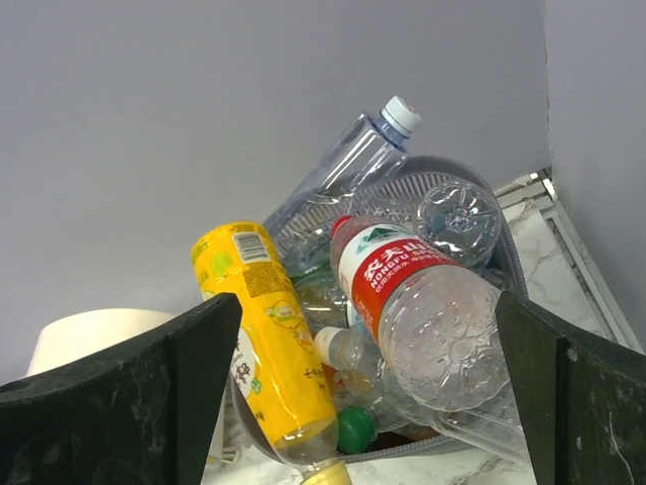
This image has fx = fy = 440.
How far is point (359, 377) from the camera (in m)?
0.320
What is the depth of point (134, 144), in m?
0.486
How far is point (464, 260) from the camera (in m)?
0.320
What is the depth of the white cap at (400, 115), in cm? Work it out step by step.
Physical size ≈ 3.0 cm
Edges: (387, 102), (414, 129)
Apparent size = √((414 - 387)² + (129 - 102)²) = 38 px
Depth = focal length × physical size / apparent size = 440 × 3.0 / 38 = 34.7 cm
